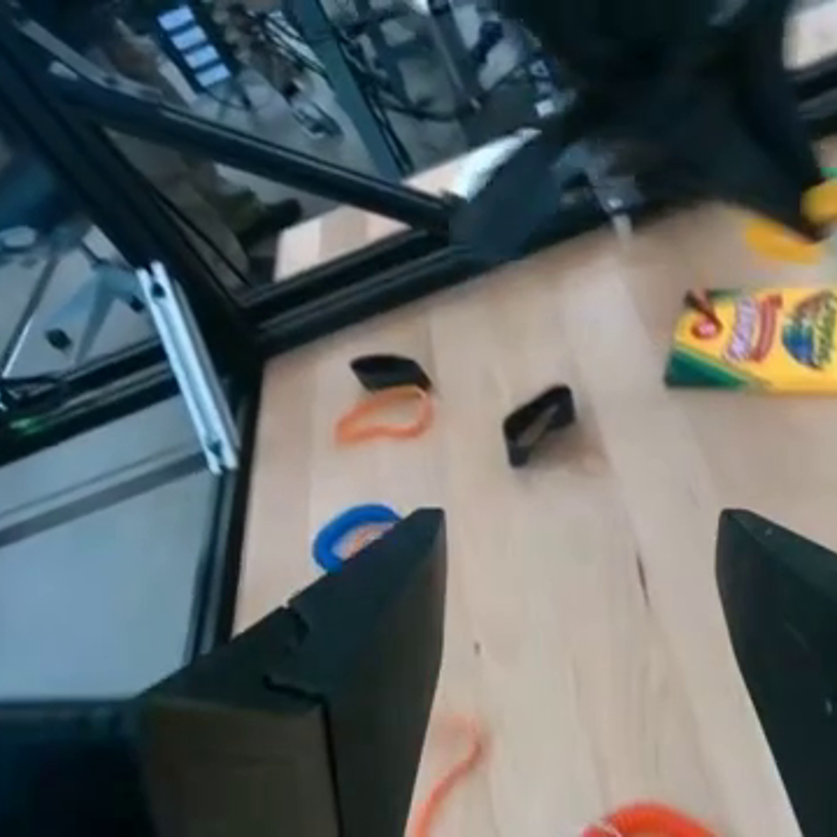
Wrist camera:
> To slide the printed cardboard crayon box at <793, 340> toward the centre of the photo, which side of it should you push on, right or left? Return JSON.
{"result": "right"}
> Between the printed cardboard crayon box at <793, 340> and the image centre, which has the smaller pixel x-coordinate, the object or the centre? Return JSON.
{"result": "the centre"}
